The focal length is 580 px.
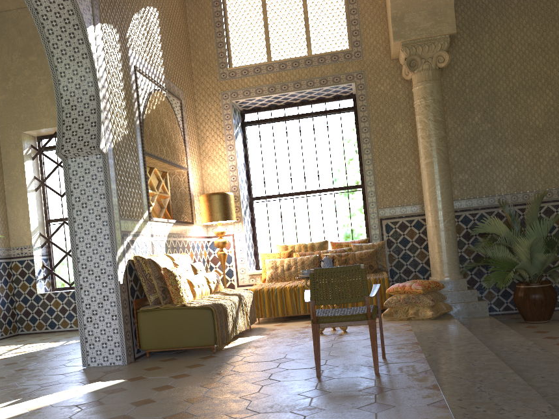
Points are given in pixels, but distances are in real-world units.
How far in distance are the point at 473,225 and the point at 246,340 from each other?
18.9ft

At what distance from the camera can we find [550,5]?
12389 millimetres

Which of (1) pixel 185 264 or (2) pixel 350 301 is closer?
(2) pixel 350 301

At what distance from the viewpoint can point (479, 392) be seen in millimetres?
5117

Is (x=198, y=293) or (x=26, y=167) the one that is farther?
(x=26, y=167)

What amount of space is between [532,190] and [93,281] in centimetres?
902

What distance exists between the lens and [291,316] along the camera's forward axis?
12.5m

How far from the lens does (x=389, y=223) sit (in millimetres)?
12644

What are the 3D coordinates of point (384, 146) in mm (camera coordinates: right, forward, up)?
(2289, 12764, 1366)

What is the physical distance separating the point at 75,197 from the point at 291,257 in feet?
17.7

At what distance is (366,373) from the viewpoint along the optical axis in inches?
246

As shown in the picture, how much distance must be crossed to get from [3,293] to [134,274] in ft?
21.0

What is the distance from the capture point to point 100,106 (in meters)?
8.43

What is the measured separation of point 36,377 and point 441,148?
845 centimetres

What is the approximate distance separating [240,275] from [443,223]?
462 cm

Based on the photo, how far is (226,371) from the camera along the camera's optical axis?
7.10 meters

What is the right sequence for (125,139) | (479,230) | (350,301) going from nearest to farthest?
1. (350,301)
2. (125,139)
3. (479,230)

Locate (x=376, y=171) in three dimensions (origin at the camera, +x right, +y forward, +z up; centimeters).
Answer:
(211, 1276, 83)

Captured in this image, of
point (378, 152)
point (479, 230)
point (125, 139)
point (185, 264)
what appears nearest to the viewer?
point (125, 139)

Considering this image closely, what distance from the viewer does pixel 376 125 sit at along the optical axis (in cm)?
1281

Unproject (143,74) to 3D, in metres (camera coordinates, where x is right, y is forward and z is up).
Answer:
(-2.42, 10.38, 2.39)

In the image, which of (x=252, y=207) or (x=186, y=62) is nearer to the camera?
(x=186, y=62)

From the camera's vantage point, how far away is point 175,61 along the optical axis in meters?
12.4
